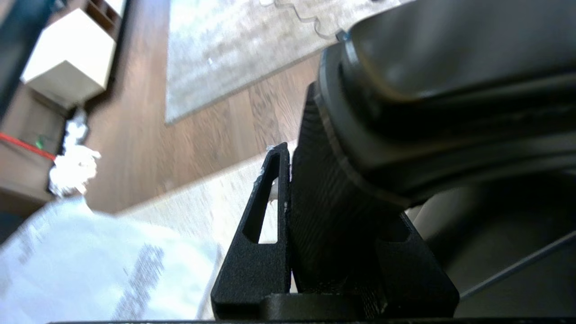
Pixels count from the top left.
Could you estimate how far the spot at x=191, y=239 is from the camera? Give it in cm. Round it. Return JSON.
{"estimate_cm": 30}

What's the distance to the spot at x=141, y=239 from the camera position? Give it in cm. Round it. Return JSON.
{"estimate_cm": 33}

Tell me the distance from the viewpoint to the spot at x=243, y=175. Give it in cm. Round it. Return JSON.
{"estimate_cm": 32}

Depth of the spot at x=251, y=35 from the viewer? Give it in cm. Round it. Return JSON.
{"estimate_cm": 188}

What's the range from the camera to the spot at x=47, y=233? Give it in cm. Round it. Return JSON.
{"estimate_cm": 41}

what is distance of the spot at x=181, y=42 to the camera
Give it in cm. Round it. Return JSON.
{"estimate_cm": 218}

